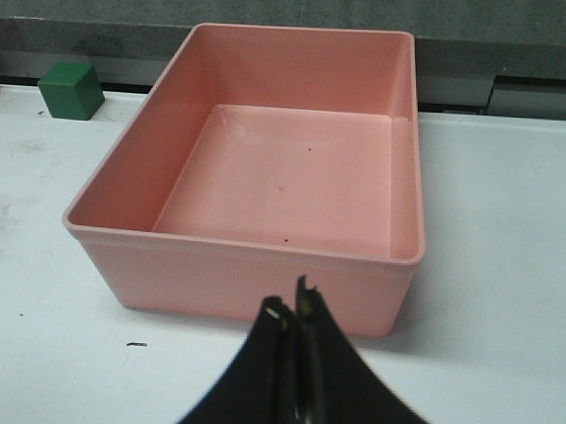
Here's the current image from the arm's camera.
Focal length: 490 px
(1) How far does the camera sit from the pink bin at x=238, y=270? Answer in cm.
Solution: 32.8
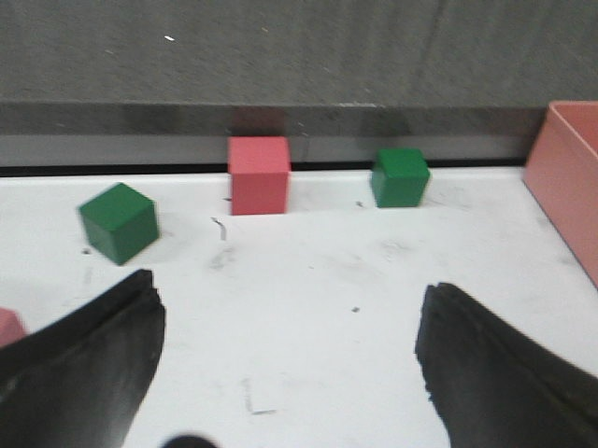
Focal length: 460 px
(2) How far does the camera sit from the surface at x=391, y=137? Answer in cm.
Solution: 52.3
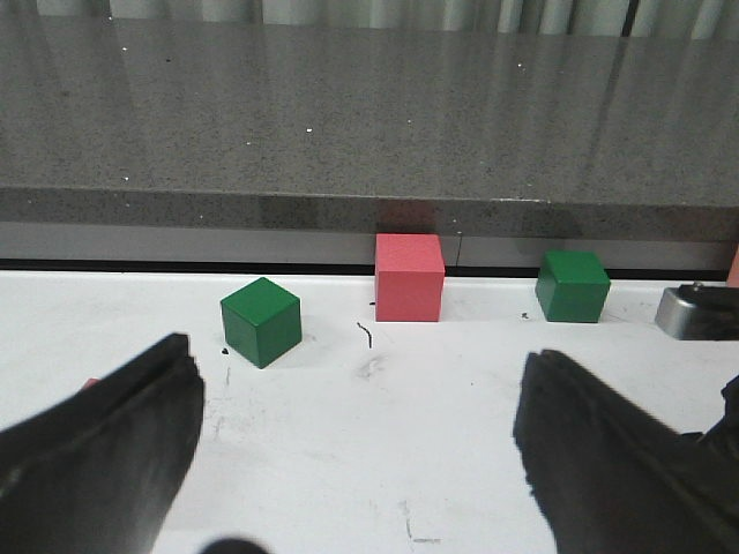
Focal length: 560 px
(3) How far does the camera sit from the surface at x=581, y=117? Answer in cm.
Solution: 71.1
